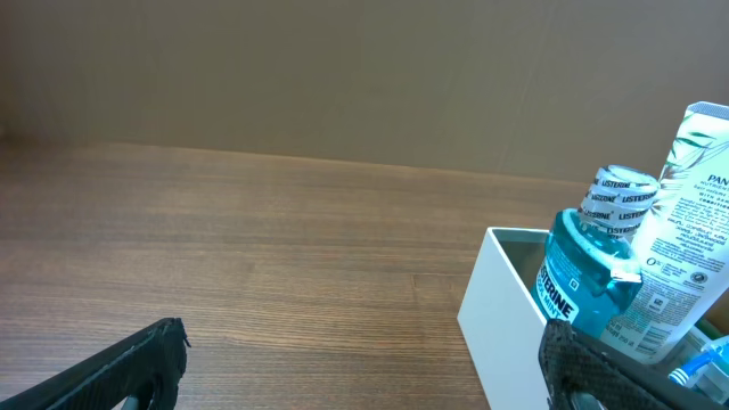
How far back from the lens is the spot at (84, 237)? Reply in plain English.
The distance between the lens and the spot at (84, 237) is 38.1 cm.
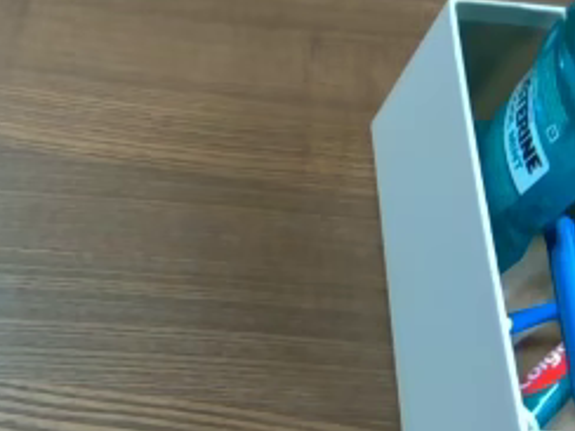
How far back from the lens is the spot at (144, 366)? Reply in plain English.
The distance between the lens and the spot at (144, 366) is 34.0 cm.
